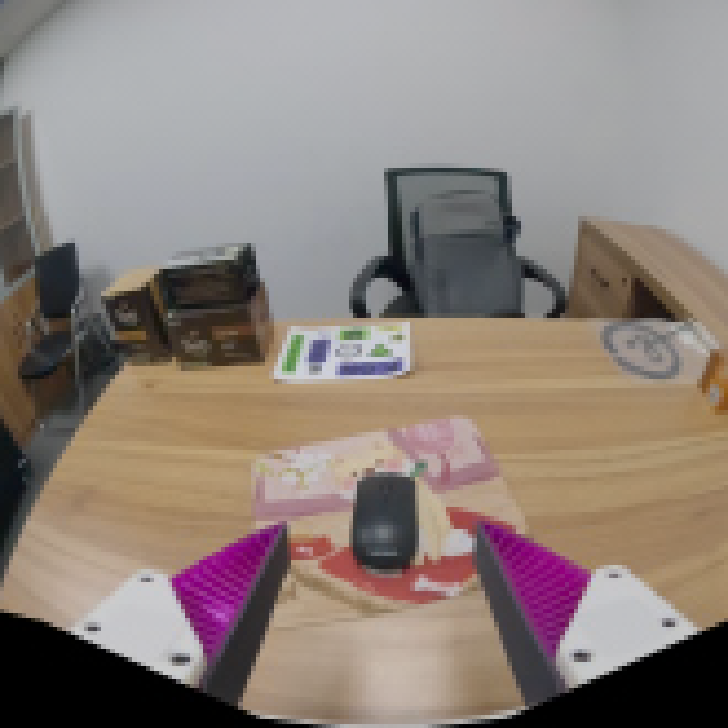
**Tell me the distance from the viewpoint to pixel 456,249. No need to be exact. Tell me briefly.**
Looking through the camera, pixel 456,249 is about 1111 mm away.

**Tell me the distance from the viewpoint to pixel 381,86. No need to be exact. Tell me briefly.**
Looking through the camera, pixel 381,86 is about 1280 mm away.

**Tell me the distance from the viewpoint to pixel 664,244. No need to be exact. Tell me briefly.**
Looking through the camera, pixel 664,244 is about 987 mm away.

**Tell me the distance from the viewpoint to pixel 686,346. No need to be exact. Tell me briefly.**
Looking through the camera, pixel 686,346 is about 525 mm away.

